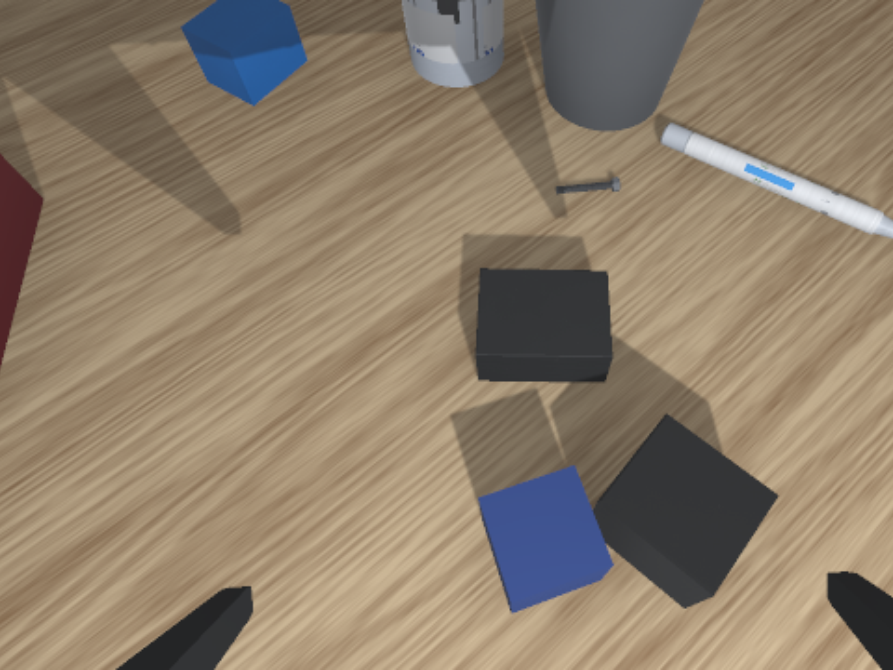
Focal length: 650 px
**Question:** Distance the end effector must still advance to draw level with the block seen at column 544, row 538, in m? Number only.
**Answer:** 0.085

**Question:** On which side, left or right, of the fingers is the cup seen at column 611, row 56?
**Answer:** right

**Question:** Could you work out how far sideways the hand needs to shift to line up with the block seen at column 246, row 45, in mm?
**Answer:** 139 left

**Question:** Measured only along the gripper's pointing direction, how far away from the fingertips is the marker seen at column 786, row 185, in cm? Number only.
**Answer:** 20.4

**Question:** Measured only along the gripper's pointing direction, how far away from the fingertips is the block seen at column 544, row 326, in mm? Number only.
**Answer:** 140

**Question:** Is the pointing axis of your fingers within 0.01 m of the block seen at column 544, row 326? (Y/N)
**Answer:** N

